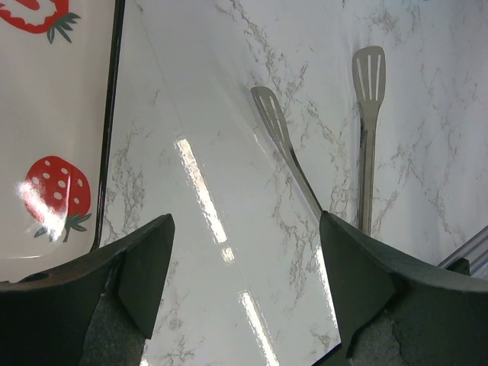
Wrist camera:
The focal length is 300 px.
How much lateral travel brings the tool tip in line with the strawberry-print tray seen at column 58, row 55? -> 13.0 centimeters left
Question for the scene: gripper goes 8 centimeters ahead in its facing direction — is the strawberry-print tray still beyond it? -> Yes
